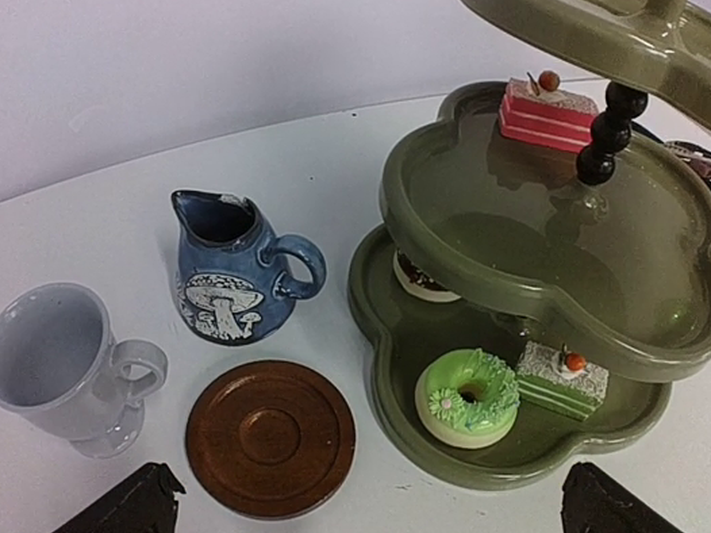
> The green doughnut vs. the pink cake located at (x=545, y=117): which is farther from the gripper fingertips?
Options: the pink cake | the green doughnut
the pink cake
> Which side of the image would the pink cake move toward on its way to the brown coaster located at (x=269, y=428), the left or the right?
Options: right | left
left
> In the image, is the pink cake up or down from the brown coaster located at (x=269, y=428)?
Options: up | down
up
